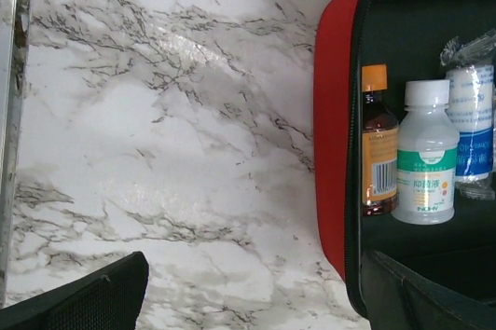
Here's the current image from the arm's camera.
Estimate depth: the orange-capped brown bottle @ x=378, y=122. Roughly is fine.
240 millimetres

How far should the jaws open to grab the white bottle @ x=429, y=136? Roughly is fine.
39 millimetres

how big is the white bottle @ x=429, y=136 lengthwise
Roughly is fine.
100 millimetres

Judging from the image, how far is the white bottle @ x=429, y=136 from the orange-capped brown bottle @ x=378, y=122? Roughly is fine.
39 millimetres

distance camera the green label
Roughly is fine.
256 millimetres

